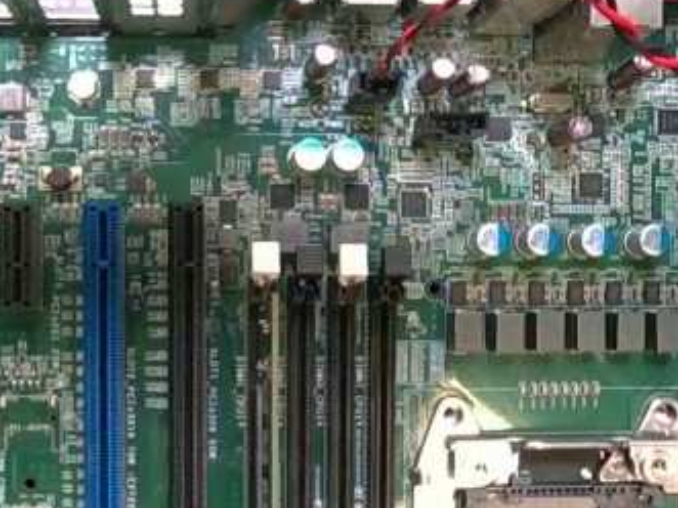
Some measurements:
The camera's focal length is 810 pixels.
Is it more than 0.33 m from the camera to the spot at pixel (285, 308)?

no

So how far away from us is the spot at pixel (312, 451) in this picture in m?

Roughly 0.203 m from the viewpoint.

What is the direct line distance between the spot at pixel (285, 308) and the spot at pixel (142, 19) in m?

Looks like 0.078 m.

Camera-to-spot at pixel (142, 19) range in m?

The spot at pixel (142, 19) sits about 0.192 m away.

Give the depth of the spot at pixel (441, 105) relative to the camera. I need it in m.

Maybe 0.213 m.

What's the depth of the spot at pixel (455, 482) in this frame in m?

Approximately 0.209 m.

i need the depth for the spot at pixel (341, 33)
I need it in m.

It's roughly 0.210 m from the lens.

